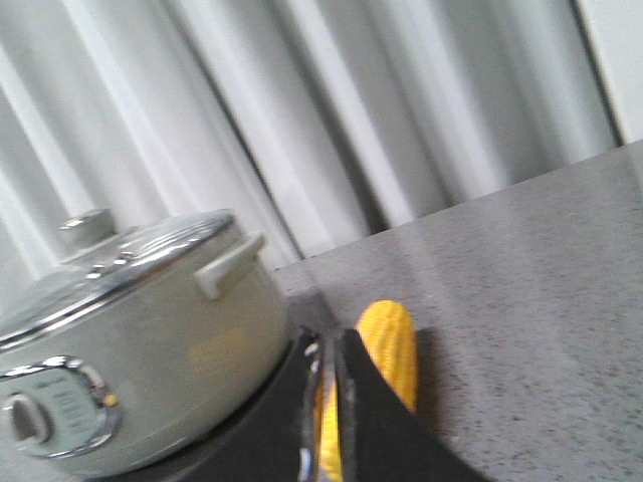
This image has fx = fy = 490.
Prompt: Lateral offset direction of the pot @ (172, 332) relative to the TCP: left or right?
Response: left

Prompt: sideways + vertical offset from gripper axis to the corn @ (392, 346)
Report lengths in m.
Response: right by 0.044 metres, then down by 0.109 metres

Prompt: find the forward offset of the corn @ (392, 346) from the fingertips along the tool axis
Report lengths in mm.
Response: 169 millimetres

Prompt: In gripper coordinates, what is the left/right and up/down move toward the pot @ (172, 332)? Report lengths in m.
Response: left by 0.108 metres, then down by 0.123 metres

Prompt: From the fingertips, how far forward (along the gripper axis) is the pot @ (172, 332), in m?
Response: 0.209 metres

